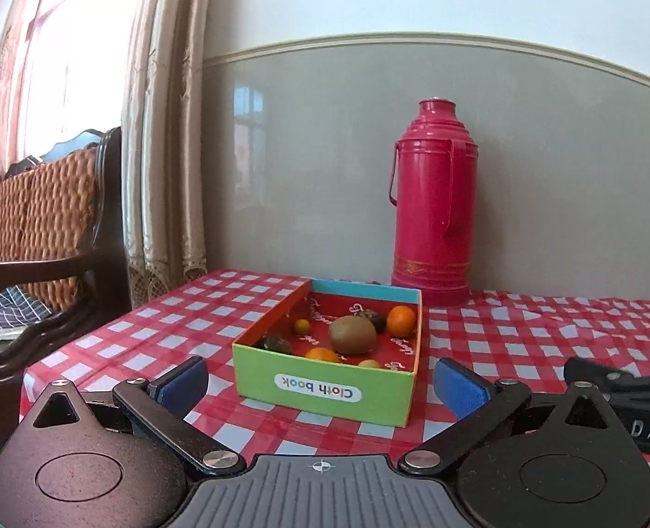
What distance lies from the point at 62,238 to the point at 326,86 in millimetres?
808

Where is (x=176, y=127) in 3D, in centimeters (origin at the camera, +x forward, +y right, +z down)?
(71.6, -35.0, -32.6)

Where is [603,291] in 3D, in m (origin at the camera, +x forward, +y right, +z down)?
(0.589, 0.634, 0.056)

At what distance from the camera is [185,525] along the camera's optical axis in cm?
3.9

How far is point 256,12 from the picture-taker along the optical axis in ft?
2.303

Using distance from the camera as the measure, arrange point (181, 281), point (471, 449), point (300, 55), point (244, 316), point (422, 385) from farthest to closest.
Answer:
point (181, 281) → point (300, 55) → point (244, 316) → point (422, 385) → point (471, 449)

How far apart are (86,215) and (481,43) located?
1041 mm

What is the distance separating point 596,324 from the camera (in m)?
0.459

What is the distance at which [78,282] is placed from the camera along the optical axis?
72.6 cm

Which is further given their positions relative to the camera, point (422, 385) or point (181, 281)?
point (181, 281)

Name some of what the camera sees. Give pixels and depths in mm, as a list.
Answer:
- wicker-backed wooden chair (32, 217): 845 mm
- brown kiwi (352, 335): 388 mm
- red-checked tablecloth (529, 328): 468 mm
- shallow cardboard box (322, 392): 281 mm
- small yellow fruit (301, 325): 446 mm
- tall red thermos (433, 203): 530 mm

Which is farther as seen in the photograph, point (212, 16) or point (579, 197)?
point (212, 16)

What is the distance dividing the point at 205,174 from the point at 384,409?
0.736 metres

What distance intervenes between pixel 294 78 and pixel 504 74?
469 millimetres

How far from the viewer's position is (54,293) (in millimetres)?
755

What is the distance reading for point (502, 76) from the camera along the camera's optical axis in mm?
577

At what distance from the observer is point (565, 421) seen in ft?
0.213

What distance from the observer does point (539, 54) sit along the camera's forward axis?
1.761 ft
